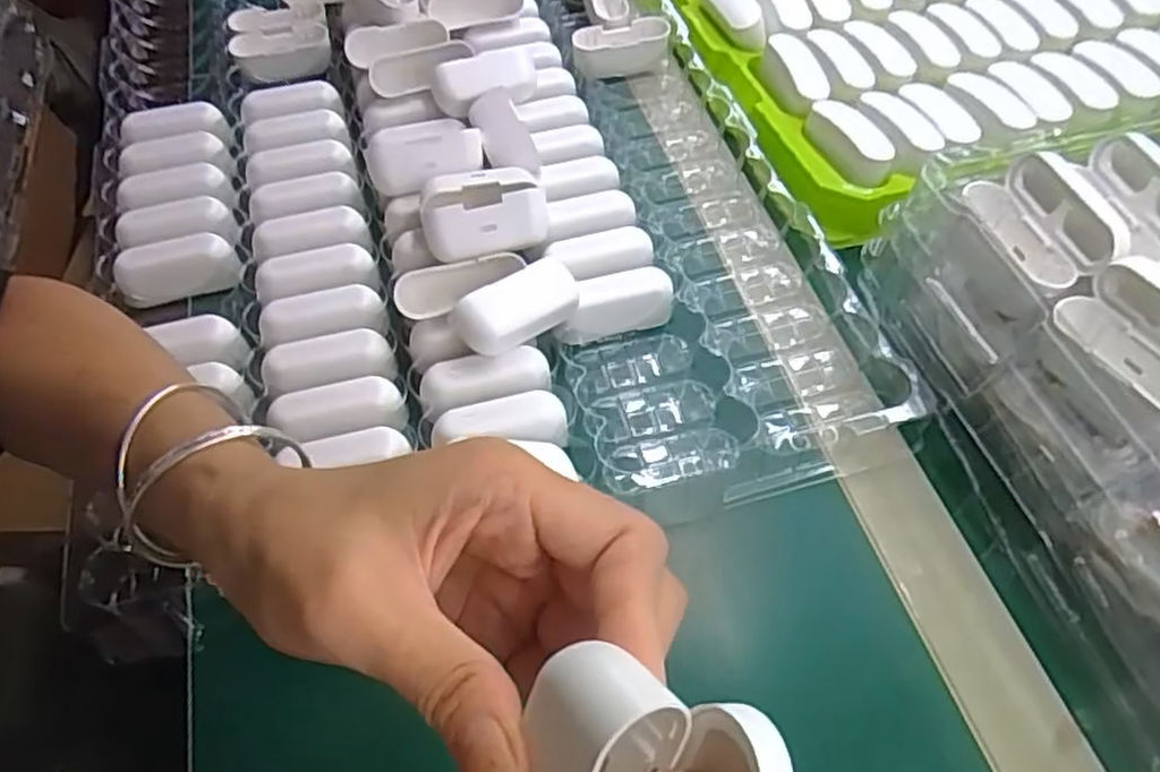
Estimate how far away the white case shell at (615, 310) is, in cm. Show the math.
Edges: (556, 330), (673, 302)
Physical span ≈ 6.3 cm
Apparent span = √((673 - 556)² + (330 - 302)²) = 120 px
Focal length ≈ 770 px
Distance from the camera = focal length · physical span / apparent span = 770 · 6.3 / 120 = 40.4 cm
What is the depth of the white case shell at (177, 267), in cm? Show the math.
Edges: (114, 284), (239, 256)
Physical span ≈ 7.1 cm
Apparent span = √((239 - 114)² + (284 - 256)²) = 128 px
Distance from the camera = focal length · physical span / apparent span = 770 · 7.1 / 128 = 42.7 cm
